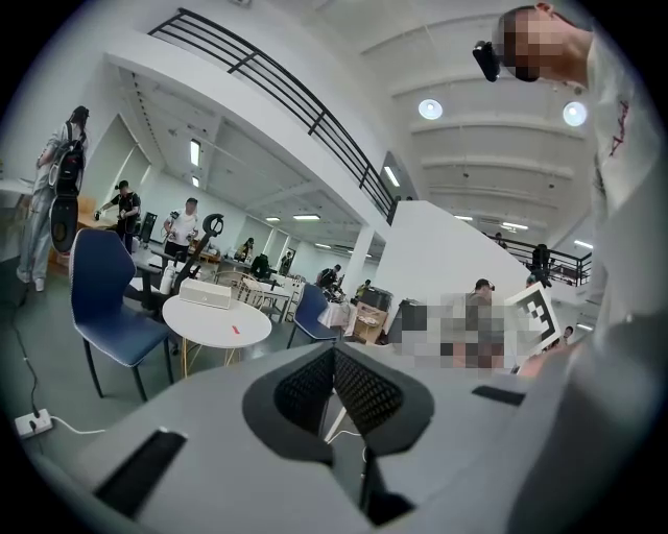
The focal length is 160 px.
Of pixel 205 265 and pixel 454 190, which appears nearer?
pixel 205 265

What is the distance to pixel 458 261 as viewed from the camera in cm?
298.1

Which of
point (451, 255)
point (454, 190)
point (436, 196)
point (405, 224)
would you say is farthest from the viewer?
point (436, 196)

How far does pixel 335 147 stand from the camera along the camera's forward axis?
254.1 centimetres

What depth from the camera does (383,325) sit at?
2.83 metres

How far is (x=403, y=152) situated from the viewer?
390.9 centimetres

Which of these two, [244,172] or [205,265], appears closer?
[244,172]

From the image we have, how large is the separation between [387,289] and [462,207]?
6.07 metres

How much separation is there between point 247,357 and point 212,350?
36.0 centimetres

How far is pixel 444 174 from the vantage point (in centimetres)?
480.1

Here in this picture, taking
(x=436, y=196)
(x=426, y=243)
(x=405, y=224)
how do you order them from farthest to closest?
(x=436, y=196), (x=405, y=224), (x=426, y=243)

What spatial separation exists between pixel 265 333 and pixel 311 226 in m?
5.43

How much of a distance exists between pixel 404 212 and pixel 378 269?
5.818 feet

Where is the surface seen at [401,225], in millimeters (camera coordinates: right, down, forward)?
(1810, -1098, 3964)

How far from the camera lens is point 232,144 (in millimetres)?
2177

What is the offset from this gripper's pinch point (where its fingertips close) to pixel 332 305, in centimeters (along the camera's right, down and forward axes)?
(-2.4, 43.5, 185.0)

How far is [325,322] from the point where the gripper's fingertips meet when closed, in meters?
1.90

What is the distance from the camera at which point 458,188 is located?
4983 millimetres

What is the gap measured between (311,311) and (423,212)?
149.69 inches

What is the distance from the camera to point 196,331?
0.42 meters

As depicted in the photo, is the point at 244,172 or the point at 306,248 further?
the point at 306,248

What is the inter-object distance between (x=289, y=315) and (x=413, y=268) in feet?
9.83

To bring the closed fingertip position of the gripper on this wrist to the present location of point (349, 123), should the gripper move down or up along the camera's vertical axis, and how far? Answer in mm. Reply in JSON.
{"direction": "up", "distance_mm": 3095}

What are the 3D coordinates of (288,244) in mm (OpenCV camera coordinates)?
(-1785, -875, 6067)

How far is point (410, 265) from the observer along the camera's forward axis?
11.676 ft

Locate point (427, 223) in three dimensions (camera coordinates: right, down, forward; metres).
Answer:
(2.371, -1.090, 3.580)

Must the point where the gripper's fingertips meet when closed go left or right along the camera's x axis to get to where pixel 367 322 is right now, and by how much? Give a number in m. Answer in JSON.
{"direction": "right", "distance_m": 0.569}
